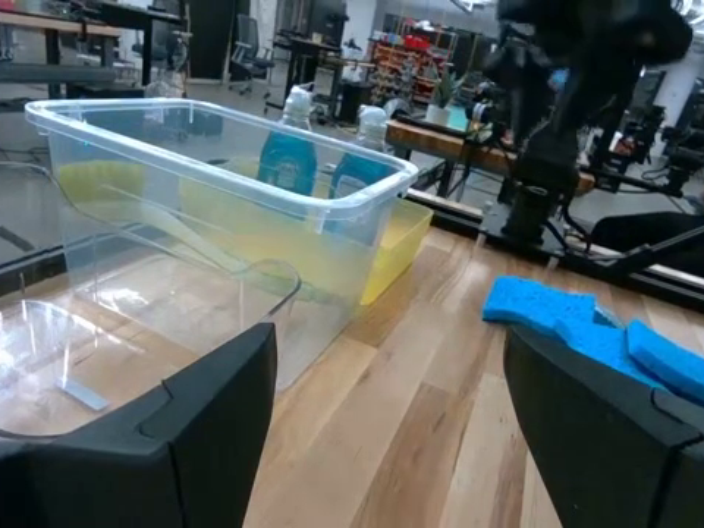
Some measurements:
Prompt: Left/right offset of the bottle seen at (x=289, y=156) with respect to the end effector in centimetres? Answer in JSON. Use signs: + is right.
Response: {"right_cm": -7.5}

Prompt: Along the approach direction, how far is the blue sponge seen at (x=687, y=373) past the fingertips in centimetres? Answer in JSON.
Response: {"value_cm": 21.2}

Prompt: As viewed from the wrist camera, by how much is the blue sponge seen at (x=687, y=373) above or below the gripper's line in centimetres? Answer in JSON. Positive means up.
Response: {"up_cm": -14.1}

Prompt: Report the distance the bottle seen at (x=289, y=156) lies ahead of the fingertips along the gripper's heading. Use centimetres. Answer in JSON.
Response: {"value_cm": 36.6}

Prompt: gripper has to go right for the blue sponge seen at (x=687, y=373)? Answer in JSON.
Response: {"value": true}

